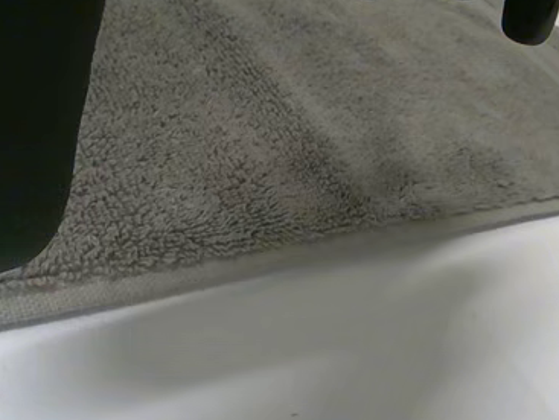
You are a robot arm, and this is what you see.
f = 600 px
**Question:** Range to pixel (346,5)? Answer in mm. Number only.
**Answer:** 345

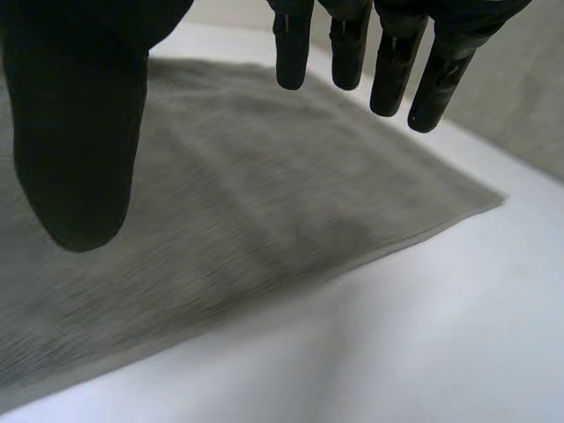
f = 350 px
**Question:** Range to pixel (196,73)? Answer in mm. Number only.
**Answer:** 459

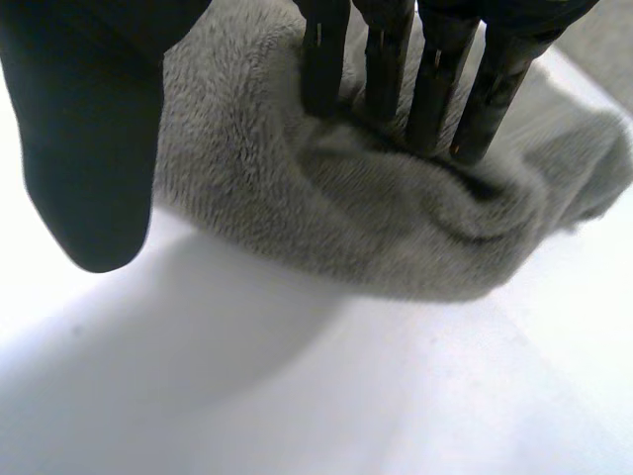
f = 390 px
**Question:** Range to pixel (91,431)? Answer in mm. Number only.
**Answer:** 146

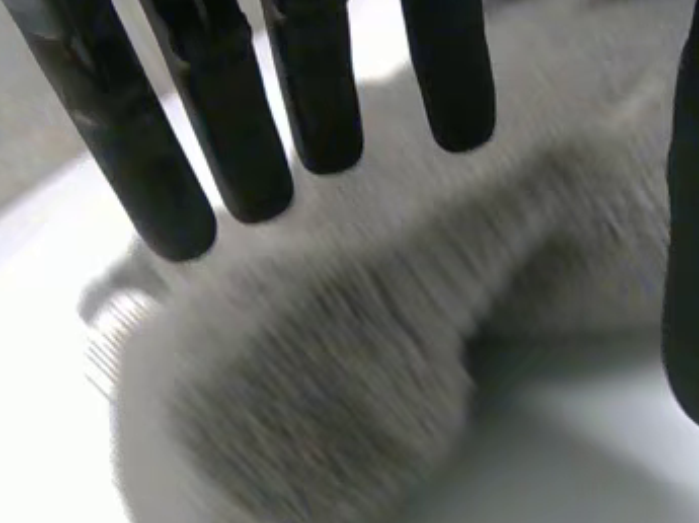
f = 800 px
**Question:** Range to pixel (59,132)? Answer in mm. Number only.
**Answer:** 701

